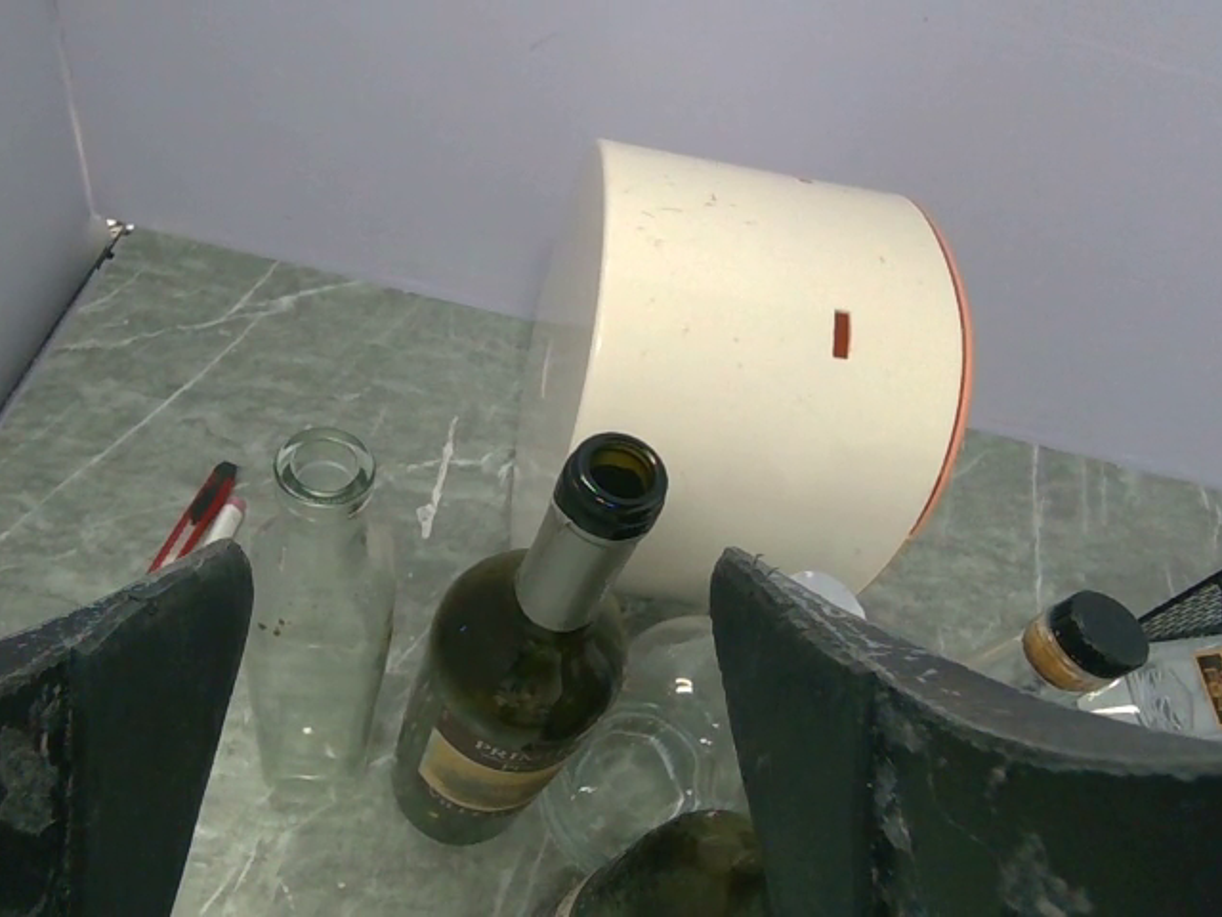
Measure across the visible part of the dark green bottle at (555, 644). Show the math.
Physical span: about 6.8 cm
Opposite edges: (440, 609), (621, 665)
Span in the image = sqrt((621 - 440)^2 + (665 - 609)^2) = 189 px
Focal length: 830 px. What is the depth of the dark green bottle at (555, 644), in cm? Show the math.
Distance = focal length * physical span / span in the image = 830 * 6.8 / 189 = 29.9 cm
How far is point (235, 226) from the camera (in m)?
0.645
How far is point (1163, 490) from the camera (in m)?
0.707
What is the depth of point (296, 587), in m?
0.271
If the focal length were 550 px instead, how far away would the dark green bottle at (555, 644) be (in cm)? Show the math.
Distance = focal length * physical span / span in the image = 550 * 6.8 / 189 = 19.8 cm
